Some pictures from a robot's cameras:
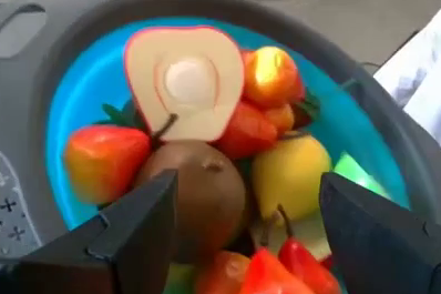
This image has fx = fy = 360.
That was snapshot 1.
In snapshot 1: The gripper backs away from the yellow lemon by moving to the left.
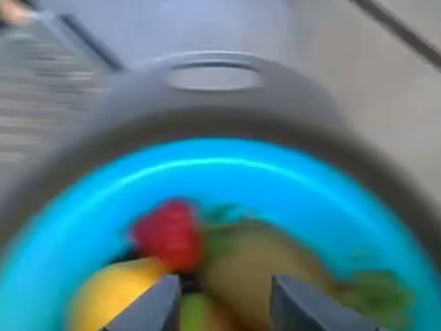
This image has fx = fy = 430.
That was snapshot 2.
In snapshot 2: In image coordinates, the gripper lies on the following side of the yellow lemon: right.
